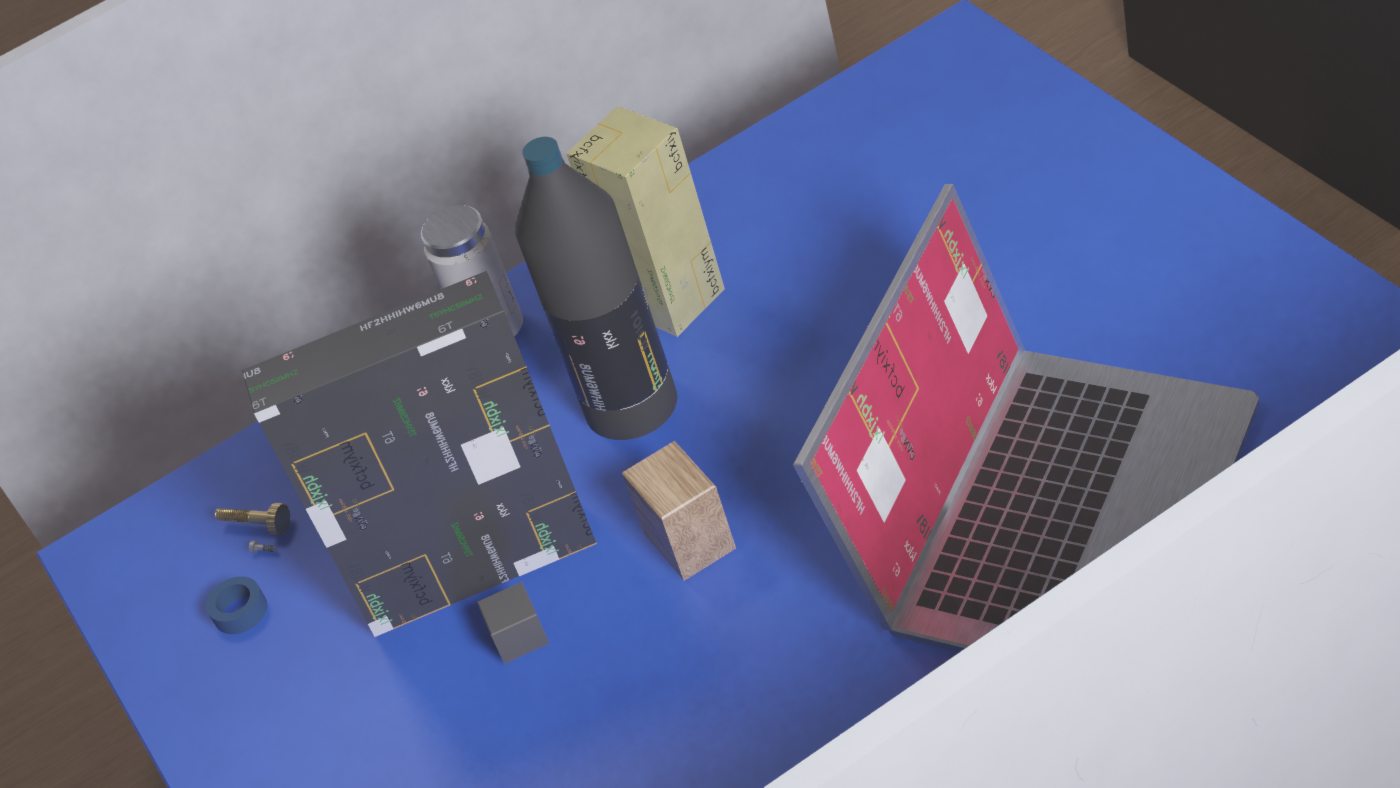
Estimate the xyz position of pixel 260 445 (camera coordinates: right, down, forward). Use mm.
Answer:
(-418, 49, 2064)

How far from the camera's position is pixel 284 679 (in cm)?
185.8

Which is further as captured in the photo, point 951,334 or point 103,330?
point 103,330

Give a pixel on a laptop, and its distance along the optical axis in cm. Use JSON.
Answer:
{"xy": [993, 449], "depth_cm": 184.3}

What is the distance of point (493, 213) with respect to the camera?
2545 millimetres

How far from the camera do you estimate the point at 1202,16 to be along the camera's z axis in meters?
2.943

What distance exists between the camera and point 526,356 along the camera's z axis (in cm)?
206.8

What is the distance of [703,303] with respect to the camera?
2053mm

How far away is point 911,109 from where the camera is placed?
2.192m

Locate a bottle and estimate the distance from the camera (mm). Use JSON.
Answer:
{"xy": [592, 297], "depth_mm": 1837}

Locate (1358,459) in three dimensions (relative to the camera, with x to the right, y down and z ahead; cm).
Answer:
(40.2, 4.0, 132.5)

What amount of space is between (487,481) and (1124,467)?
1.732ft

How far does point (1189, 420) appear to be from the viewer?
71.59 inches

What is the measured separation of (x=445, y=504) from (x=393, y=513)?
44 millimetres

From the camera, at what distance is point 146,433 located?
2.445 metres

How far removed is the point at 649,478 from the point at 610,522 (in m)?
0.106

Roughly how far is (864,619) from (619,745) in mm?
223

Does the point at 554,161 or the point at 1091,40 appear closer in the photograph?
the point at 554,161

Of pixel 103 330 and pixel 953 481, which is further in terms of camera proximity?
pixel 103 330
